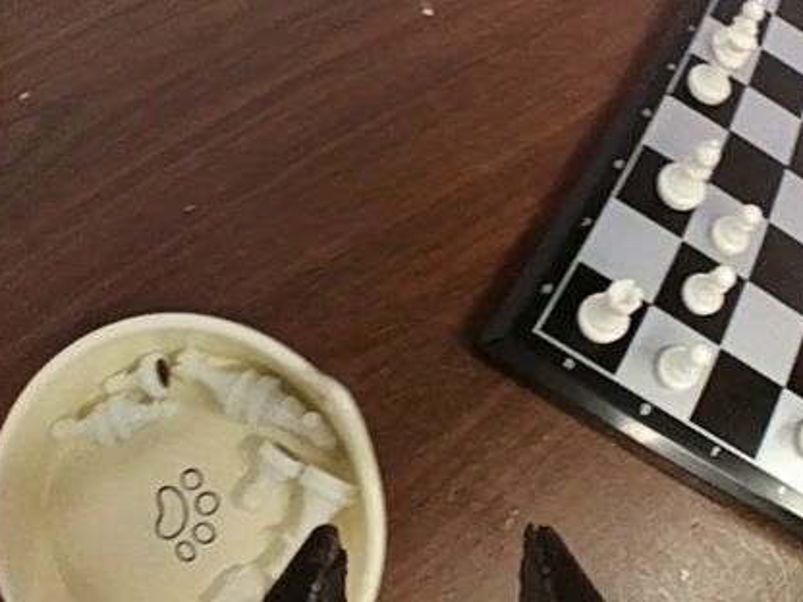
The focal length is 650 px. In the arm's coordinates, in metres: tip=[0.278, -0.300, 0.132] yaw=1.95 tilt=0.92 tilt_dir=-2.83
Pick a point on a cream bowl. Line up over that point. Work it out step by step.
Cream bowl: at (112, 539)
Where the gripper would land: (405, 547)
Offset right in the image: about -0.098 m
Offset up in the image: about -0.006 m
Image right, in the arm's axes = (cos(yaw), sin(yaw)) = (cos(1.95), sin(1.95)) = (-0.370, 0.929)
Image up, in the arm's axes = (-sin(yaw), cos(yaw)) = (-0.929, -0.370)
Move = offset right * image right + offset up * image up = -0.098 * (-0.370, 0.929) + (-0.006) * (-0.929, -0.370) = (0.042, -0.089) m
New position = tip + move = (0.278, -0.300) + (0.042, -0.089) = (0.320, -0.389) m
Distance to move = sqrt(0.042^2 + (-0.089)^2) = 0.098 m
Lined up before the move (within 0.02 m)? 0.098 >= 0.02, so no
